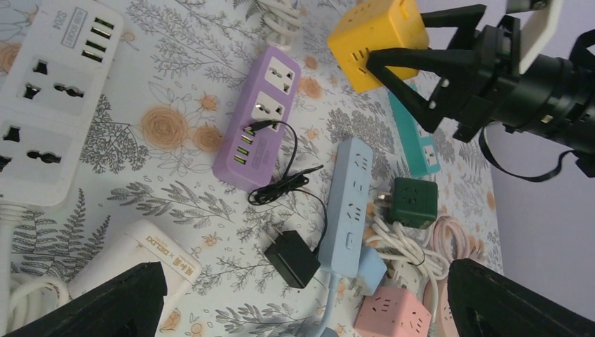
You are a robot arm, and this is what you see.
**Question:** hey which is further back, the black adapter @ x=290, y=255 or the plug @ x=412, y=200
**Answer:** The plug is deeper.

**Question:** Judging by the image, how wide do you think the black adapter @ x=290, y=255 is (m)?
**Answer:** Roughly 0.054 metres.

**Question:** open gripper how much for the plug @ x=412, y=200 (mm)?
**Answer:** Maybe 80 millimetres.

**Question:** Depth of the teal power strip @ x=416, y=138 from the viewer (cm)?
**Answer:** Close to 50.4 centimetres.

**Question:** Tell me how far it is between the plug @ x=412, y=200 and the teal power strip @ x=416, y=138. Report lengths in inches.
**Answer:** roughly 5.6 inches

